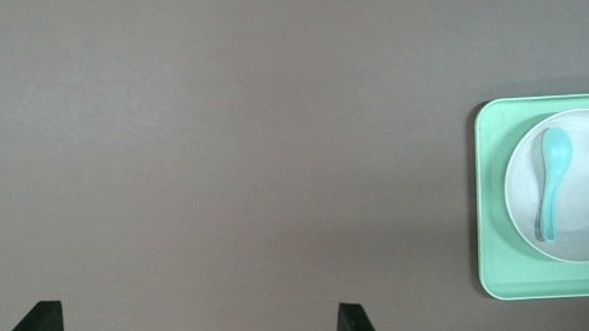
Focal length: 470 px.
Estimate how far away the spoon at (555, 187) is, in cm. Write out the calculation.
Physical size ≈ 14.7 cm
Edge pixels: (554, 240), (557, 128)
Apparent size = sqrt((557 - 554)^2 + (240 - 128)^2) = 112 px
Depth = focal length * physical size / apparent size = 470 * 14.7 / 112 = 61.7 cm
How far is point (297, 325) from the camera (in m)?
0.63
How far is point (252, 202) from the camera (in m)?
0.63
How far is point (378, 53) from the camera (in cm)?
61.6
